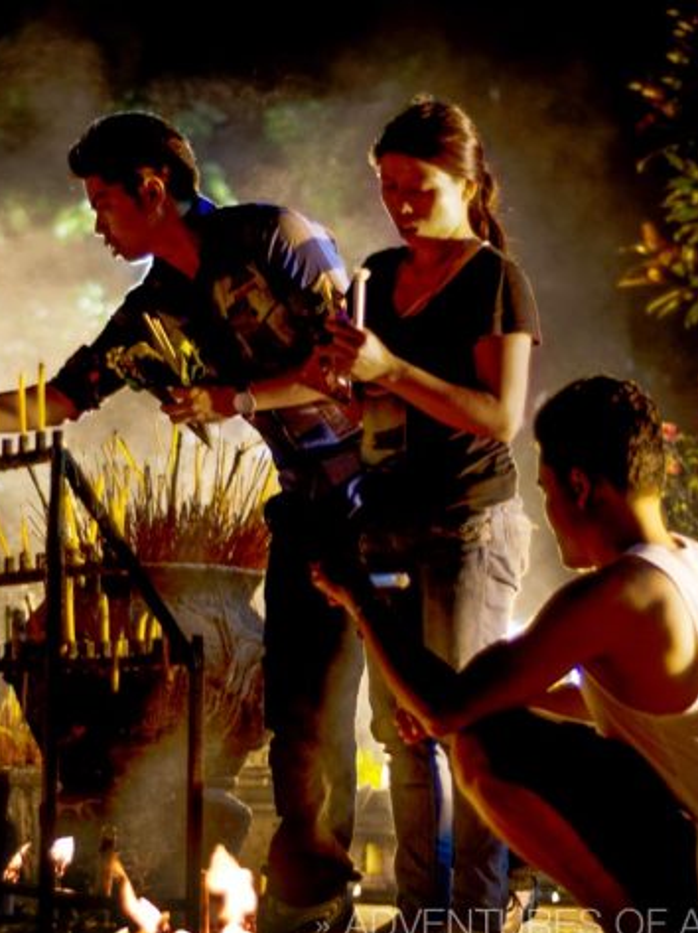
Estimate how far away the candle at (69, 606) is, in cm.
520.5
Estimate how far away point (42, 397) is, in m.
5.482
